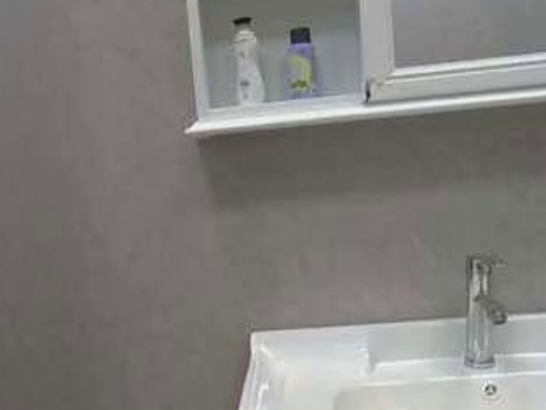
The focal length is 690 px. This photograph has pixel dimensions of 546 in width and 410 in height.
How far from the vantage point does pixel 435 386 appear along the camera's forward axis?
1.145 m

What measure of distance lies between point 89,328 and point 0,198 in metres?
0.304

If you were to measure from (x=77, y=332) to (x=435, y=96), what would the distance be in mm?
773

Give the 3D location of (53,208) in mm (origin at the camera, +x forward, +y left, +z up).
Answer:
(1275, 419, -7)

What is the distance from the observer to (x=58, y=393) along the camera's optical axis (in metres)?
1.298

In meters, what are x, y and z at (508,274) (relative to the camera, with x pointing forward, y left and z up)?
(1.259, -0.416, -0.128)

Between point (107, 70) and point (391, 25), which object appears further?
point (107, 70)

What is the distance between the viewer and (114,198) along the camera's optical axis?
1.270 metres

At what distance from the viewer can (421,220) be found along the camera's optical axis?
1258 mm

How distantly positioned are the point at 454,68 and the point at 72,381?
892mm

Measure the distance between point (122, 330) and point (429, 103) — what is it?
26.92 inches

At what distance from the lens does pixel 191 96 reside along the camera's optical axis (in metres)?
1.249

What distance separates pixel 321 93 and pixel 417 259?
0.342 meters

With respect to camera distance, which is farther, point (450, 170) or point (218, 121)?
point (450, 170)

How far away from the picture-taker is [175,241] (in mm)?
1271

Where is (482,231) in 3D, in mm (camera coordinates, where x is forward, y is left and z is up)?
(1256, -367, -50)

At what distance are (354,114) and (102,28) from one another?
19.33 inches

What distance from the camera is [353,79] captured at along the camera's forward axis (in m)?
1.244

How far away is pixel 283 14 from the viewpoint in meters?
1.243

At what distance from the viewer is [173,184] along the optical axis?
4.150ft
